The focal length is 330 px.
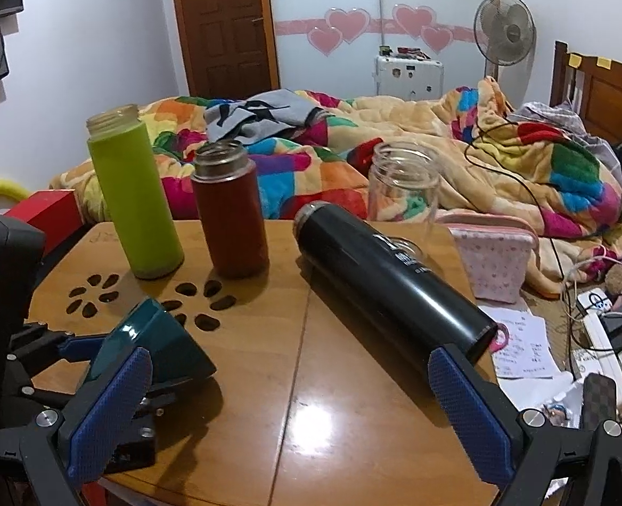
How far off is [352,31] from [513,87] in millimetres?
1090

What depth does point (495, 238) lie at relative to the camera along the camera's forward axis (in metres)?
0.456

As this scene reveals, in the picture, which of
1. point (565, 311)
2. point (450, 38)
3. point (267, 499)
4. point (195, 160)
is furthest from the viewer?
point (450, 38)

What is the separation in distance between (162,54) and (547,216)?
113.50 inches

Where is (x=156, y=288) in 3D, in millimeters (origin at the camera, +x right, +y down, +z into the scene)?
(-161, 37, 318)

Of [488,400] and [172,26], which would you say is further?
[172,26]

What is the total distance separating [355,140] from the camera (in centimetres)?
76.5

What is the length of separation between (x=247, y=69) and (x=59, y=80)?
5.359 feet

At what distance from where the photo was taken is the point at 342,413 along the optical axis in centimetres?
20.8

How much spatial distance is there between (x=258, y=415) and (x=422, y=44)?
2.262 meters

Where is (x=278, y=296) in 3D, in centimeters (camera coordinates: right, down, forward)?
(-3.0, 4.0, 30.4)

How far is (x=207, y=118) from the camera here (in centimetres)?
90.8

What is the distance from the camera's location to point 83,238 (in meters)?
0.415

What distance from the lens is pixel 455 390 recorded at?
9.4cm

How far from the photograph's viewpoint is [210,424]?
0.199 m

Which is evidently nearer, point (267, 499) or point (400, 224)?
point (267, 499)

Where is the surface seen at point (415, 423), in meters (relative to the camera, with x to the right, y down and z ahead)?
(0.074, 0.117, 0.198)

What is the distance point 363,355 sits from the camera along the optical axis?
247mm

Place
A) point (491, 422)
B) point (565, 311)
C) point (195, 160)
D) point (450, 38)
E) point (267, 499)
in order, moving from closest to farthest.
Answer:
point (491, 422)
point (267, 499)
point (195, 160)
point (565, 311)
point (450, 38)

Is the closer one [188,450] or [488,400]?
[488,400]

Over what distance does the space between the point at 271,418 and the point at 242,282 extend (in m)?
0.150

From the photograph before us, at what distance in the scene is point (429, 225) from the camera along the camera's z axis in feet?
0.975

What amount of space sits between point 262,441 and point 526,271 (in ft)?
1.714
